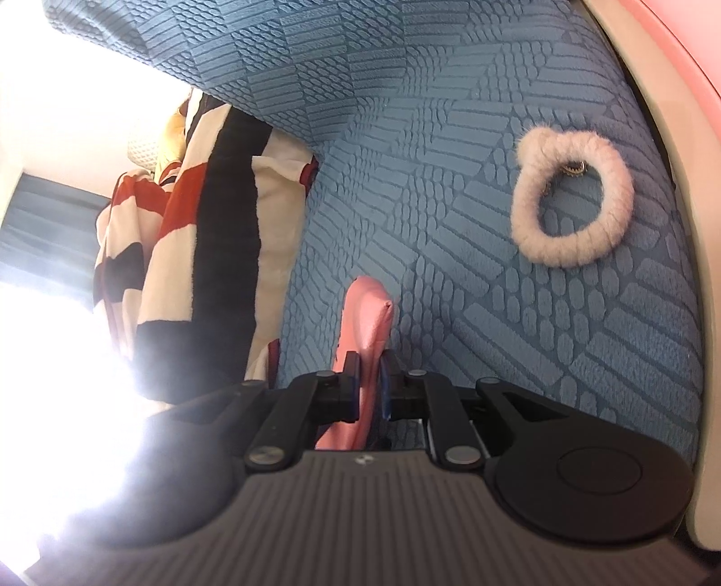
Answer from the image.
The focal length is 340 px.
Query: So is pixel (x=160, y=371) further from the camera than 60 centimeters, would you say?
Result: no
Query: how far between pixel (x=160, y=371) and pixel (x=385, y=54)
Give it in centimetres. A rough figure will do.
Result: around 41 centimeters
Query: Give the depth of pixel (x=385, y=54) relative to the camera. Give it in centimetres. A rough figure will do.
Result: around 28 centimeters
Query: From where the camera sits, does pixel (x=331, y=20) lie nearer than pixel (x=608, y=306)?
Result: no
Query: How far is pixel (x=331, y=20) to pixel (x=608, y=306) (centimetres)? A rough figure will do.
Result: around 32 centimeters
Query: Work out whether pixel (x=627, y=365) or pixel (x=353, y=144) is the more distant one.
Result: pixel (x=353, y=144)
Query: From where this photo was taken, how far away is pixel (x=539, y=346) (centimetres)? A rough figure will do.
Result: around 15 centimeters
